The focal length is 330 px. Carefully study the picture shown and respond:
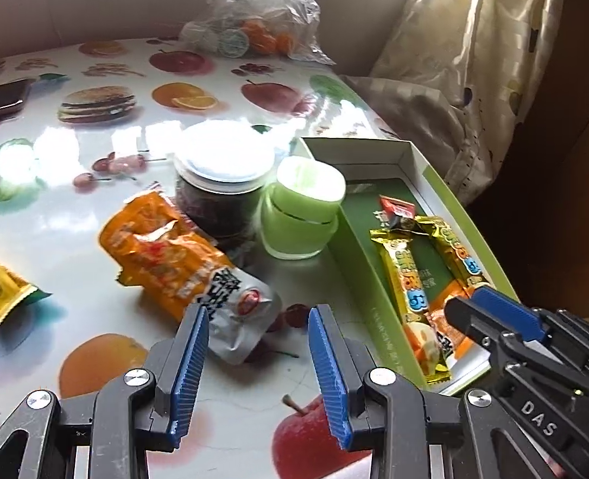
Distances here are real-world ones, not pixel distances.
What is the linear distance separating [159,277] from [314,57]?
42.8 centimetres

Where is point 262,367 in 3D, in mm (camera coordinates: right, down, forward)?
(-19, 81, 200)

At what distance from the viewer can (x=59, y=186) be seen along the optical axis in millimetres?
230

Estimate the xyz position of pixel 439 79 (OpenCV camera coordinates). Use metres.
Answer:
(0.347, -0.362, 0.660)

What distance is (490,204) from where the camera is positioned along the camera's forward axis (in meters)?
0.881

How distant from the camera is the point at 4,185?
21.0 centimetres

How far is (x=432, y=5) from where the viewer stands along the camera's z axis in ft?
1.916

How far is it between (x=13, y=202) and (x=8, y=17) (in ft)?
1.361

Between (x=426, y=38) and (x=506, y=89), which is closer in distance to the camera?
(x=506, y=89)

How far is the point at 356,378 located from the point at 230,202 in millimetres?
166

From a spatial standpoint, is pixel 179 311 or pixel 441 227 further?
pixel 441 227

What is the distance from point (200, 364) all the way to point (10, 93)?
41.6 cm

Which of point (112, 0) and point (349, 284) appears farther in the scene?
point (112, 0)

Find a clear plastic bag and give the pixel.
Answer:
(258, 6)

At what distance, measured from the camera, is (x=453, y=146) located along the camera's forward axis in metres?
0.662

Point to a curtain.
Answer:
[464, 27]

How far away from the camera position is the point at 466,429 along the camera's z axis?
0.063 metres

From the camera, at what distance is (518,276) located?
0.839 meters

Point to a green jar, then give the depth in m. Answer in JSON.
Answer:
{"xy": [302, 212], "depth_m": 0.217}

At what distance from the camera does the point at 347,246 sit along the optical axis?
0.250 meters

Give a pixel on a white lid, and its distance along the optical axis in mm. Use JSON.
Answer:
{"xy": [222, 185], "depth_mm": 207}
